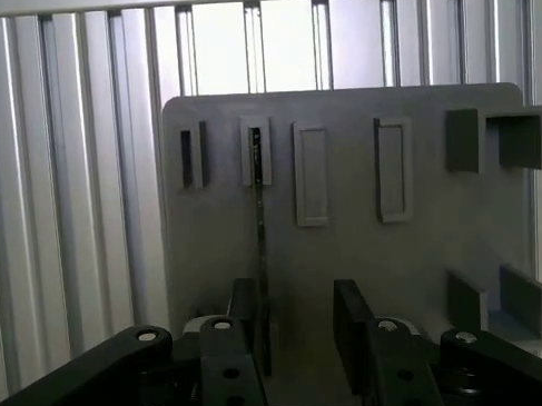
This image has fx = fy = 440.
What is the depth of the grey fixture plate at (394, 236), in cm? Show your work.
Physical size ≈ 21.9 cm
Edges: (167, 256), (529, 240)
Apparent size = √((529 − 167)² + (256 − 240)²) = 362 px
Distance from the camera = focal length × physical size / apparent size = 440 × 21.9 / 362 = 26.6 cm
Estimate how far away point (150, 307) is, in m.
0.263
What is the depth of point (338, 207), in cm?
25.2
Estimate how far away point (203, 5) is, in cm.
25.2
